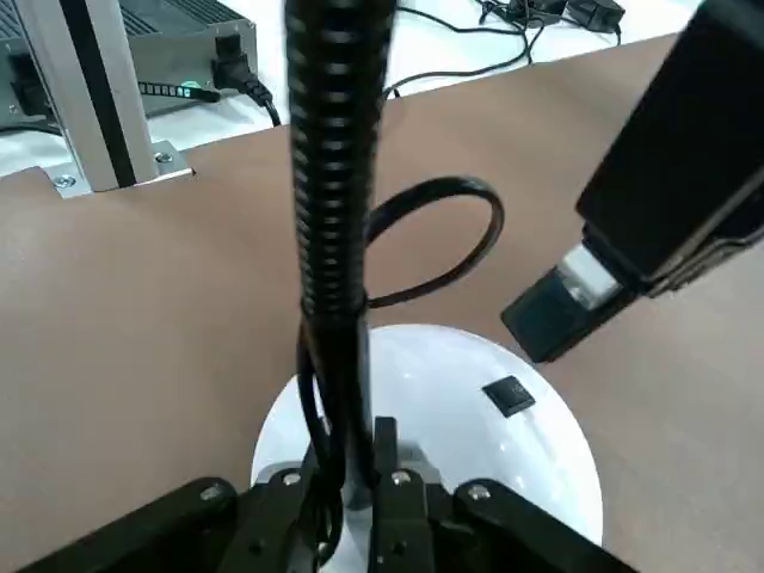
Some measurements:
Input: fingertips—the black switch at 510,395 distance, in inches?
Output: 3.2 inches
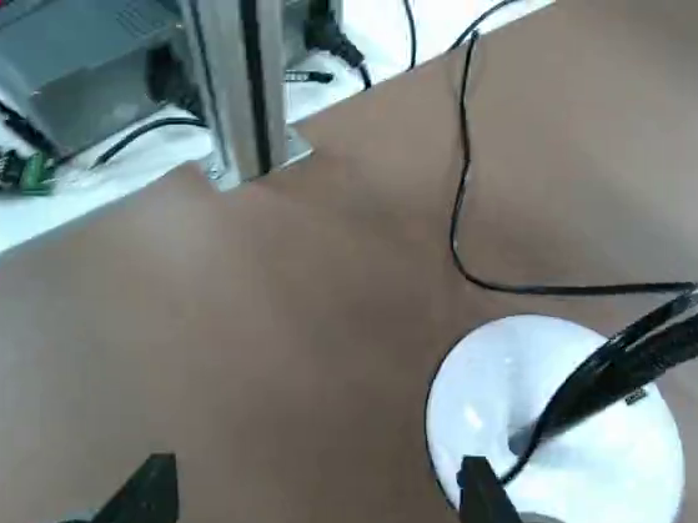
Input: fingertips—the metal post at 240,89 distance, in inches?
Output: 8.5 inches
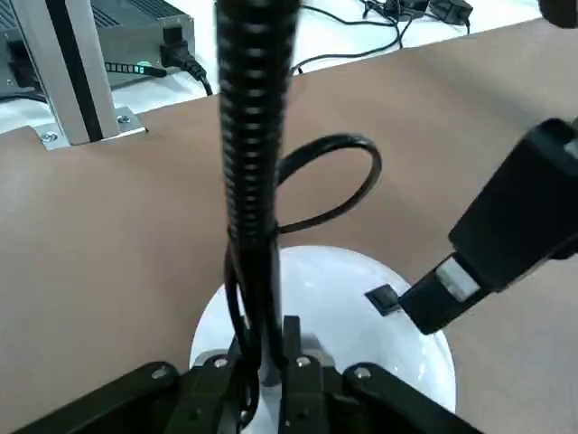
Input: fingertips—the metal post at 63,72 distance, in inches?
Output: 8.9 inches
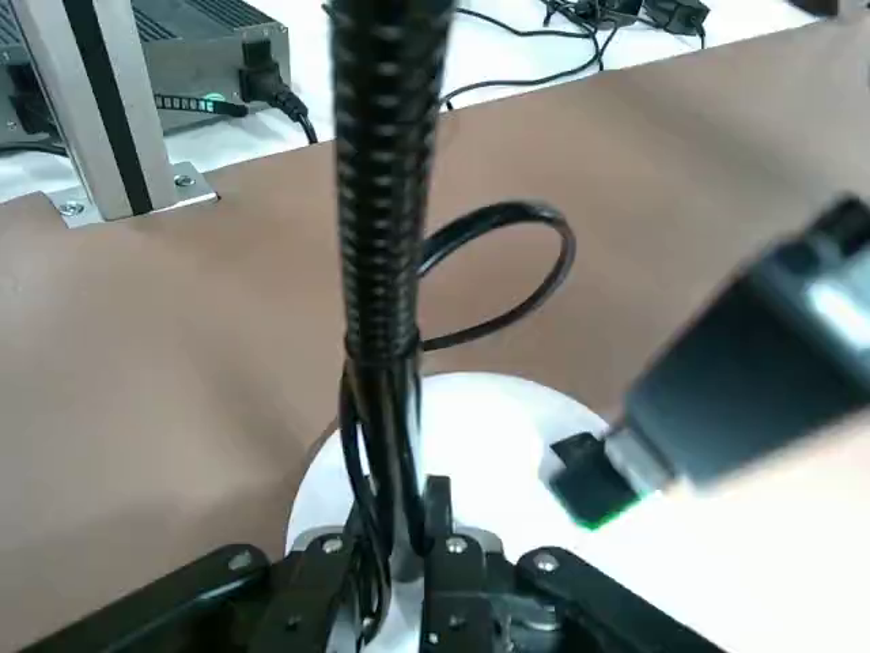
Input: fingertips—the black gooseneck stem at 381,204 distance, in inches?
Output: 4.7 inches
